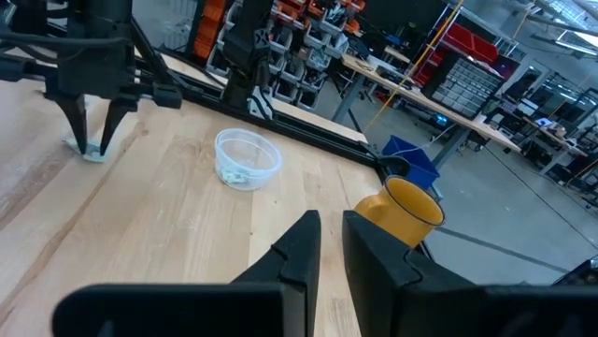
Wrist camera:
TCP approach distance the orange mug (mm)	296
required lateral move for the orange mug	right
